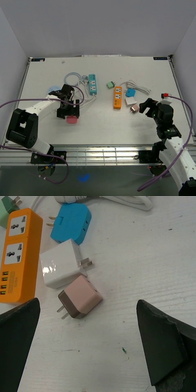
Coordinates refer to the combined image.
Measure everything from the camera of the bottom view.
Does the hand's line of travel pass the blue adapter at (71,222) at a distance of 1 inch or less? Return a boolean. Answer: False
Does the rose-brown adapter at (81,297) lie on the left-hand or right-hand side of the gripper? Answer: Left
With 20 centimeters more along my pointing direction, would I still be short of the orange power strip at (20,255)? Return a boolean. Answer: False
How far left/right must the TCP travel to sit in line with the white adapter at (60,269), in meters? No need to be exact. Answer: 0.04 meters to the left
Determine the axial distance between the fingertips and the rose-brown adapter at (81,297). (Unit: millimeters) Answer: 51 millimeters
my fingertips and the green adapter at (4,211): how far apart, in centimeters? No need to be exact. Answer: 28 centimeters
